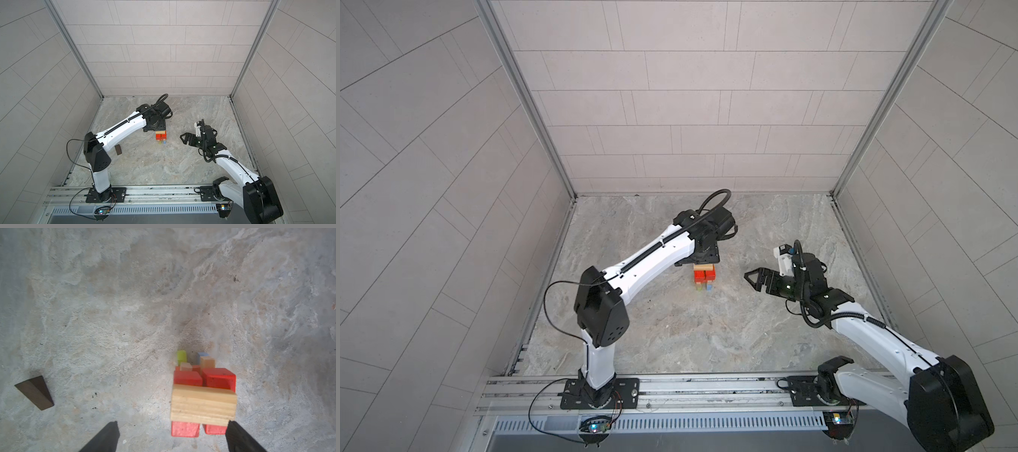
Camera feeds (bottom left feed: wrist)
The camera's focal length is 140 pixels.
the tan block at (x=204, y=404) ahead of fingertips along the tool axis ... 3 cm.
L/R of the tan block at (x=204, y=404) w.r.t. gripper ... Right.
